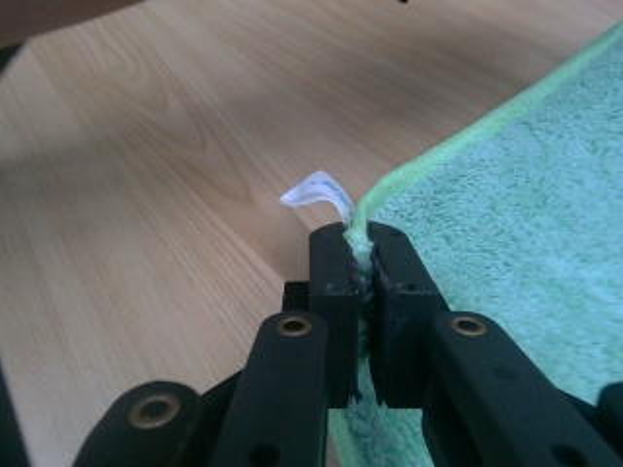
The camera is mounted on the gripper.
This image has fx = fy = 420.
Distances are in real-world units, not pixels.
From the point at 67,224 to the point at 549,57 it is 23.2cm.
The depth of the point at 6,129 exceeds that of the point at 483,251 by 7.6cm.
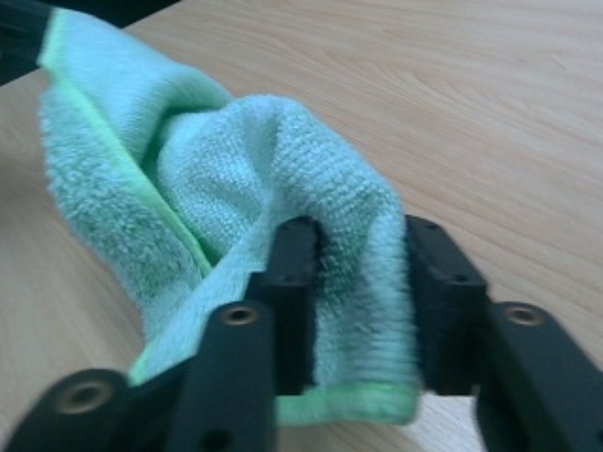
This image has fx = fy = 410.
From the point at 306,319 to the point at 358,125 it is 21.8cm.
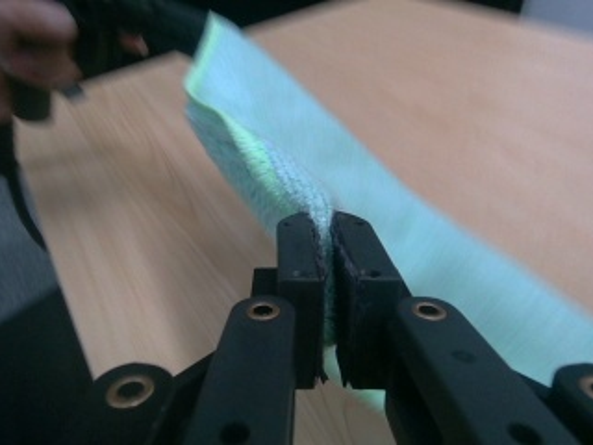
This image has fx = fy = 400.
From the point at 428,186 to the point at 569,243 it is 9.4cm.
